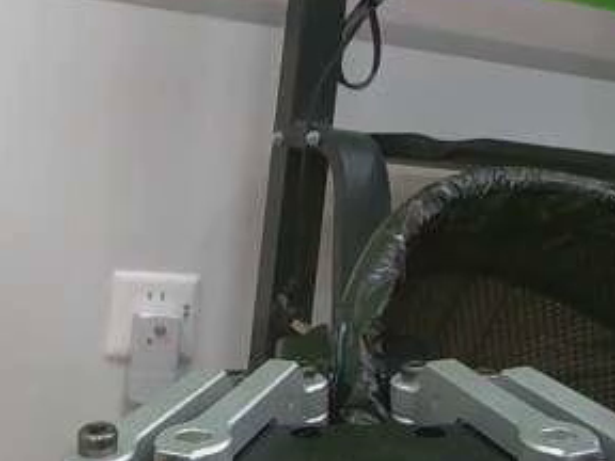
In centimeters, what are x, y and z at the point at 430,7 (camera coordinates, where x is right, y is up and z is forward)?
(13.5, 24.5, 90.7)

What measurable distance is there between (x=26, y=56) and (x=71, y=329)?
26.0cm

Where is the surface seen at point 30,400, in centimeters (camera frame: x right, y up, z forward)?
(-26.0, -15.8, 80.3)

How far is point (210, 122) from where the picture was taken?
83.3cm

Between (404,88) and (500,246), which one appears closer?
(500,246)

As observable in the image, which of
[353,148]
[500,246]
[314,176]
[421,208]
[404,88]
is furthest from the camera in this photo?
[404,88]

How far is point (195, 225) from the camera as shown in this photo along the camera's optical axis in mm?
840

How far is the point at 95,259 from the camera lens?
2.651 feet

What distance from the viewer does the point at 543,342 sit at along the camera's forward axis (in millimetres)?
298

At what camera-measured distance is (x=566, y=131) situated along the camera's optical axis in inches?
39.08

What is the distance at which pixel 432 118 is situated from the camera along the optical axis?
924 mm

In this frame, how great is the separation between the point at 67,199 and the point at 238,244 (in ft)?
0.573

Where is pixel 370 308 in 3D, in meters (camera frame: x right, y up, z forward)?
(0.015, -0.019, 0.206)

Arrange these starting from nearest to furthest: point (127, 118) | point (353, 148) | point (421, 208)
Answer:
point (421, 208), point (353, 148), point (127, 118)

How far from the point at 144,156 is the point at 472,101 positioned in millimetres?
375

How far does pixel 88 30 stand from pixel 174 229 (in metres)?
0.208

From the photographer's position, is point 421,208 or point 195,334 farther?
point 195,334

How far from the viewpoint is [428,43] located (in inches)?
35.87

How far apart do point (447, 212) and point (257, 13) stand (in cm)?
63.3

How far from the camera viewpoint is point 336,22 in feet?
2.341

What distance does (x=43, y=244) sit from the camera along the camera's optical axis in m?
0.790

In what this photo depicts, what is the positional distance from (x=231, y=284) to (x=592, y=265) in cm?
59.8

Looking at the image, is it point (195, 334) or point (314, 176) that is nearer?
point (314, 176)
